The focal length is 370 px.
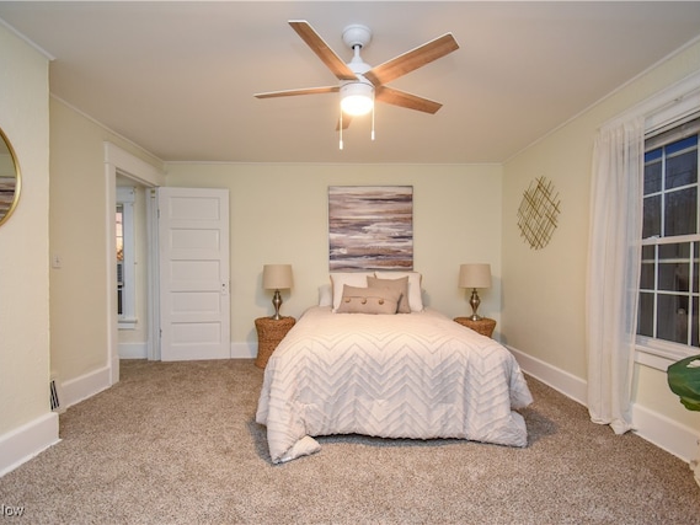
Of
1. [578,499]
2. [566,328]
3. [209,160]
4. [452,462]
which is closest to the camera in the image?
[578,499]

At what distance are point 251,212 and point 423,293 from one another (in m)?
2.28

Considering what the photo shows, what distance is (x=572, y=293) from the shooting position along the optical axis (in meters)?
3.03

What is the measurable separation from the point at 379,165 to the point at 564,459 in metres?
3.37

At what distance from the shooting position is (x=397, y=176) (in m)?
4.41

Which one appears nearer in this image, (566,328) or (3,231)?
(3,231)

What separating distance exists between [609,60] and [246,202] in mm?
3550

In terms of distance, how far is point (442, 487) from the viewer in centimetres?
179

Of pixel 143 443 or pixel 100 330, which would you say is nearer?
pixel 143 443

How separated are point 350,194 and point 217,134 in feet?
5.29

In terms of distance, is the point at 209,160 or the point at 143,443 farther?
the point at 209,160

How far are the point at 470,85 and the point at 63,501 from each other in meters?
3.23

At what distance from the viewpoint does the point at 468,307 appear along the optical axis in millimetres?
4429

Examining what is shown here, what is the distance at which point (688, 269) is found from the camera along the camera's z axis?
7.15 feet

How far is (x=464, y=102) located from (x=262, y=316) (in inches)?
122

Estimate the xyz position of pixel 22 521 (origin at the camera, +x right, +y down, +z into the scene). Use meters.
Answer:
(-1.38, 1.10, 1.54)

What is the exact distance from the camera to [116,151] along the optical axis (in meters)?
3.33

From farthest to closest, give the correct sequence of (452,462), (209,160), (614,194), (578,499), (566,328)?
(209,160) → (566,328) → (614,194) → (452,462) → (578,499)

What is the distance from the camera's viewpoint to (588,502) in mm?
1674

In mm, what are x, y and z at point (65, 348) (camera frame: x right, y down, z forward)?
(-2156, 652, 2770)

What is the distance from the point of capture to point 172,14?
1.78 metres

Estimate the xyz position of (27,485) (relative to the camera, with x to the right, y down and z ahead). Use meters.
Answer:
(-1.57, 1.08, 1.78)

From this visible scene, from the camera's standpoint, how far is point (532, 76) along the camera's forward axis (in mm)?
2361
